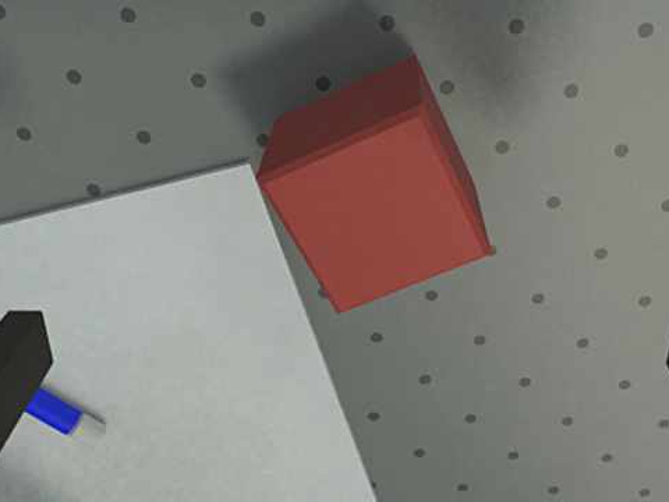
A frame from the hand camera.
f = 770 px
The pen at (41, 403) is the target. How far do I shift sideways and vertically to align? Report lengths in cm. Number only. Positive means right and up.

(-9.0, -6.4)

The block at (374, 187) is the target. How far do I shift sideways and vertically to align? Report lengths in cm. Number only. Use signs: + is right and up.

(+0.2, +1.5)

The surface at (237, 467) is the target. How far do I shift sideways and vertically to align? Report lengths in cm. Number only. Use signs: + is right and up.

(-3.9, -9.4)

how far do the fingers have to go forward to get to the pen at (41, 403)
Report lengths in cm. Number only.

6.2

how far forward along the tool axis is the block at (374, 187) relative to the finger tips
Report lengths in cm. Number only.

3.0

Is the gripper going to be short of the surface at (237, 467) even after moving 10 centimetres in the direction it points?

No.

